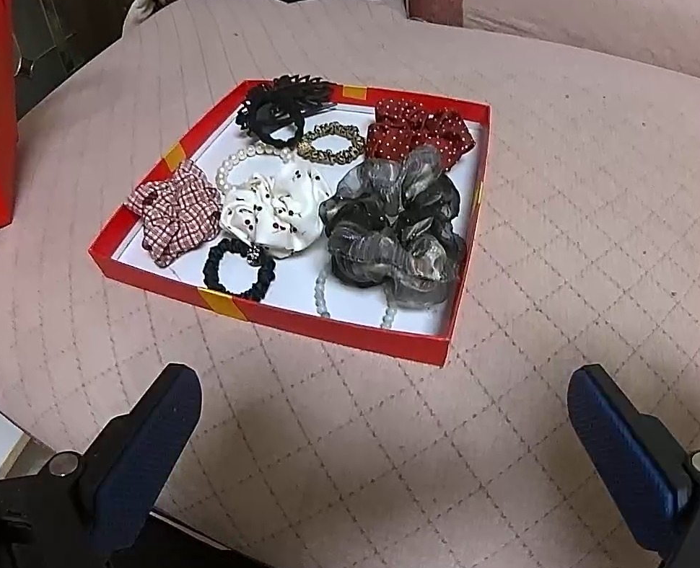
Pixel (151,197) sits 31.2 cm from the camera.
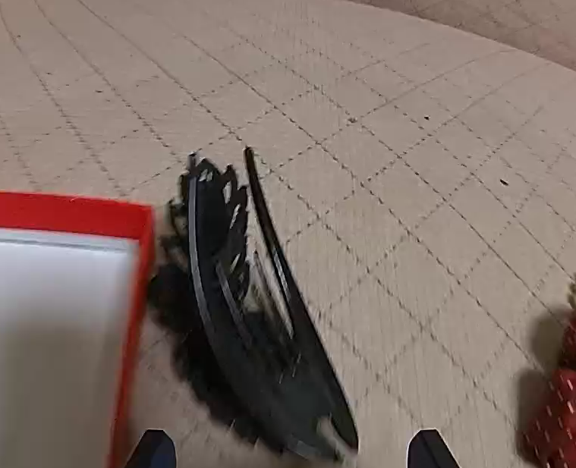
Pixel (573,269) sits 23.0 cm from the camera.
